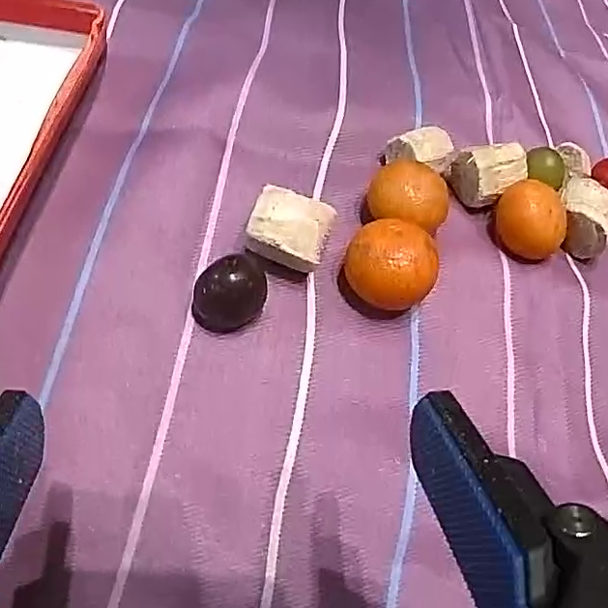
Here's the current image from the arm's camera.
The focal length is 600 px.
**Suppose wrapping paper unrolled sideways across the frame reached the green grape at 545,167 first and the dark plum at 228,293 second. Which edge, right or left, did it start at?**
right

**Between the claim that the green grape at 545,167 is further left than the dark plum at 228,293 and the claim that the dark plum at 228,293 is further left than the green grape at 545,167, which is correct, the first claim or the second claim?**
the second claim

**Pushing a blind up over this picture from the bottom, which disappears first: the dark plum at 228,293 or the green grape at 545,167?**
the dark plum

